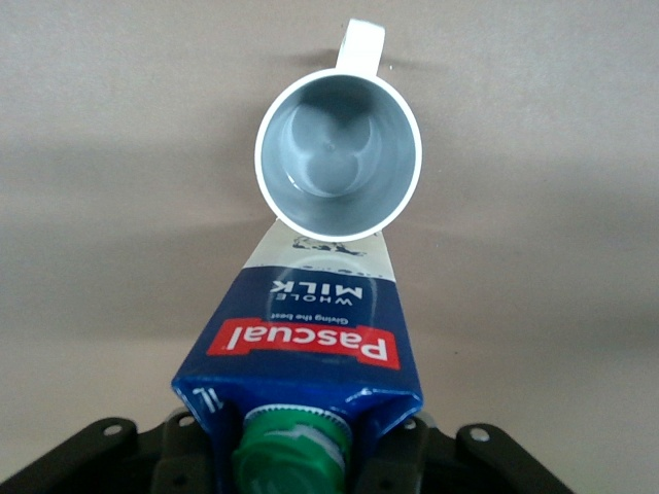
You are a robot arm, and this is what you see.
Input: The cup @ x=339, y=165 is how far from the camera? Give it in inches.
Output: Roughly 11.0 in.
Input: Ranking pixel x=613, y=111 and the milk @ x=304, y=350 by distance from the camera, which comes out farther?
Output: Pixel x=613, y=111, it's more distant.
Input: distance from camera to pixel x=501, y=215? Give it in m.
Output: Close to 0.301 m.
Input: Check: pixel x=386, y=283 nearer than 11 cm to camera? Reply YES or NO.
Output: NO
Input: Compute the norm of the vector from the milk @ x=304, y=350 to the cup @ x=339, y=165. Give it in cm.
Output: Close to 18.7 cm.
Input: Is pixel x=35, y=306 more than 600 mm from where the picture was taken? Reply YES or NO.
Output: NO
